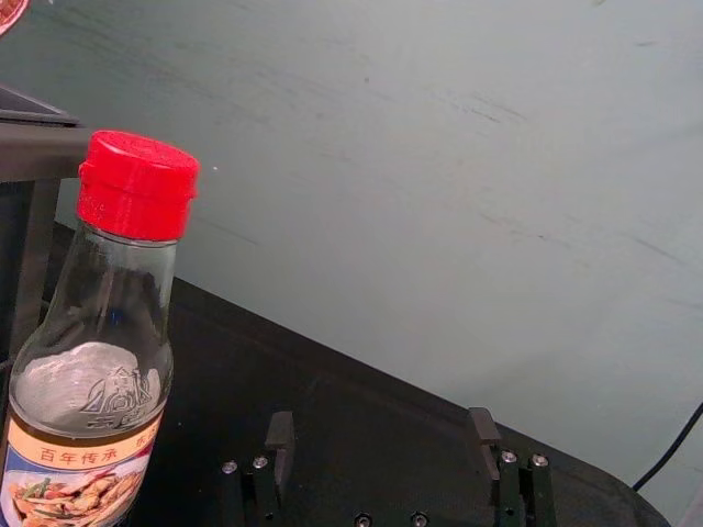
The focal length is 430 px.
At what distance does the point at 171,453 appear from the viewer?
0.774 feet

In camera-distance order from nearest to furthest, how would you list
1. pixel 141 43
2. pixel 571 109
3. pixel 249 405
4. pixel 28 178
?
pixel 28 178, pixel 249 405, pixel 571 109, pixel 141 43

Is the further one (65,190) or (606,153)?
(65,190)

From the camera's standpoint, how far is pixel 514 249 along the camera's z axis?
0.65 m

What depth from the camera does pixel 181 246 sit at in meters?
0.74

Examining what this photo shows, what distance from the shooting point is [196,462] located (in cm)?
23.8

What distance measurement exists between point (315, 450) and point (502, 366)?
1.644ft

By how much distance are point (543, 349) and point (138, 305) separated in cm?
66.5

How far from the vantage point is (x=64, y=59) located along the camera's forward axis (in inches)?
26.95

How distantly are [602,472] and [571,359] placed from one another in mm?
320

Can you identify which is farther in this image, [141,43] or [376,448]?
[141,43]

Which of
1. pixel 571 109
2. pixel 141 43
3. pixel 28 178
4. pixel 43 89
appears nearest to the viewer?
pixel 28 178

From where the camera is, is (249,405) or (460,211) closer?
(249,405)

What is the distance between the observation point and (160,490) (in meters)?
0.22

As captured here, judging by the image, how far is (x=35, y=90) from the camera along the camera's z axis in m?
0.71

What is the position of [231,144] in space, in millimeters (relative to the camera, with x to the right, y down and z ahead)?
(-187, -189, 676)

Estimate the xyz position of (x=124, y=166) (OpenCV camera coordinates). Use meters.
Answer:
(-0.063, -0.028, 0.121)

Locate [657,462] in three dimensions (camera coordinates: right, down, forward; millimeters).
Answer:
(503, 326, 703)

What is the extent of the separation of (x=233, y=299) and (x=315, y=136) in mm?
310

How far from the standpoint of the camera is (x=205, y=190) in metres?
0.70

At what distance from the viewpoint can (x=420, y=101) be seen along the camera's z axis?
0.61 meters

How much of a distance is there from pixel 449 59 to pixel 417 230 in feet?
0.79

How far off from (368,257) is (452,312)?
0.522 feet
